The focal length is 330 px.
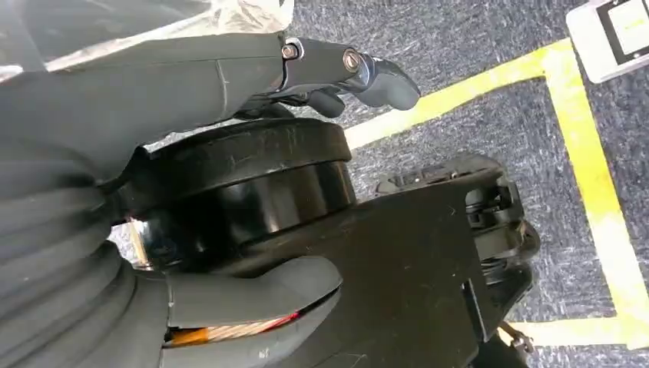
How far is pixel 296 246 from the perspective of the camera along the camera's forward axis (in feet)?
0.446

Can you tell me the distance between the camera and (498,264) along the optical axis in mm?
245

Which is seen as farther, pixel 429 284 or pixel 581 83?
pixel 581 83

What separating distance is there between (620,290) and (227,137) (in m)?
0.802

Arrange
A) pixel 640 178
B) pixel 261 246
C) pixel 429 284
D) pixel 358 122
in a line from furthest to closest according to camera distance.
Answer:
1. pixel 358 122
2. pixel 640 178
3. pixel 429 284
4. pixel 261 246

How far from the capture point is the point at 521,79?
2.194 ft

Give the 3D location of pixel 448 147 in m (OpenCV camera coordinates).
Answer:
(0.279, -0.081, 0.754)

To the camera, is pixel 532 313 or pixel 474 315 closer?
pixel 474 315

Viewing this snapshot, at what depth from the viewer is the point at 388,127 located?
2.678ft

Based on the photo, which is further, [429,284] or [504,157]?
[504,157]

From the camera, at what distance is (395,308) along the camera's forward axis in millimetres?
158

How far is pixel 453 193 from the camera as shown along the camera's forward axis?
0.204m

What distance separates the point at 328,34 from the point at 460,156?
0.455 m

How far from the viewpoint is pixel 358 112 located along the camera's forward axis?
84.9cm

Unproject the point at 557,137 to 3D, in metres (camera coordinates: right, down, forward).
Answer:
(0.458, -0.090, 0.651)

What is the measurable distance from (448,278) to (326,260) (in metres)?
0.086

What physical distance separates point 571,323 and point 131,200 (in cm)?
82.5

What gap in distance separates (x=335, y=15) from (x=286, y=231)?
2.771ft

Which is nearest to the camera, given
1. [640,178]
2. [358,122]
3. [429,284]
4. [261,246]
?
[261,246]

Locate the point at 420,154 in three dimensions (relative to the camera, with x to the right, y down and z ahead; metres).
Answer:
(0.226, -0.069, 0.786)

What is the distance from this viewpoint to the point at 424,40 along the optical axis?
0.750 m

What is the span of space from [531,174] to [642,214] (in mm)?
188

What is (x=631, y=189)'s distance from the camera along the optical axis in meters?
0.606
